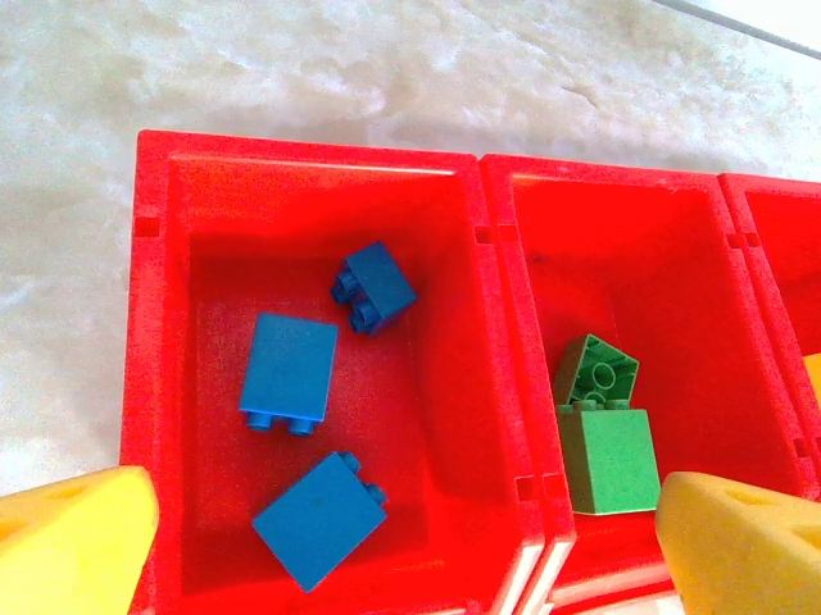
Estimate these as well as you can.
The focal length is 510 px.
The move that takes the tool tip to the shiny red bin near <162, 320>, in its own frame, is 7 centimeters left, 1 centimeter up and 6 centimeters forward.
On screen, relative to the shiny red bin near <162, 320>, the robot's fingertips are lower.
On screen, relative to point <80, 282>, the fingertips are lower.
